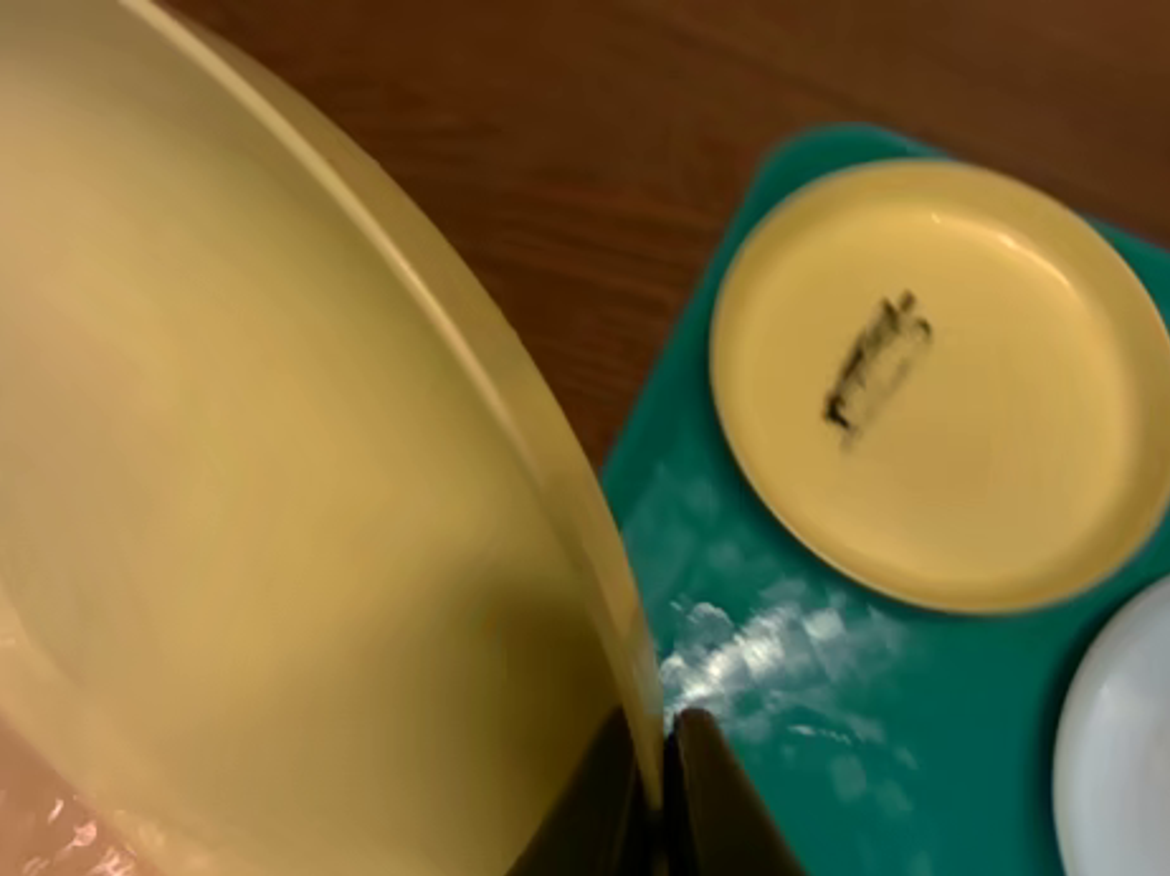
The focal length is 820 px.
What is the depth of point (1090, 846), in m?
0.28
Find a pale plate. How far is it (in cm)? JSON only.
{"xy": [943, 358], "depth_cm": 33.4}
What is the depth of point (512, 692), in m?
0.10
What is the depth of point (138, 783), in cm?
12.7
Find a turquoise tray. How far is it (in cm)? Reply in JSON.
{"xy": [885, 700], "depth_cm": 29.7}
